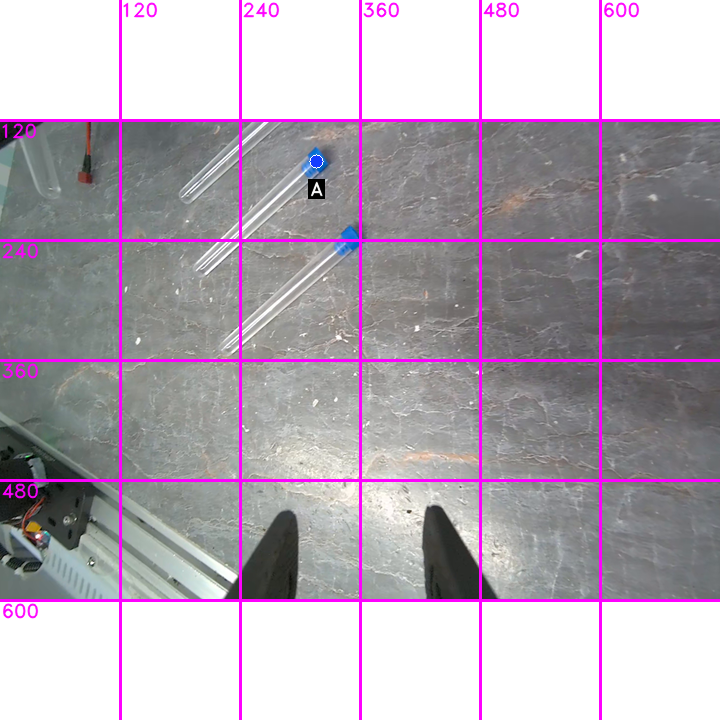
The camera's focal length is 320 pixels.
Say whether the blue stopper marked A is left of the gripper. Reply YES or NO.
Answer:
YES
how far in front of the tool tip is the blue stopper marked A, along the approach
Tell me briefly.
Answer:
Looks like 249 millimeters.
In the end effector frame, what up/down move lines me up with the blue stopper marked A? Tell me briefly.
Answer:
99 millimeters up relative to the gripper axis.
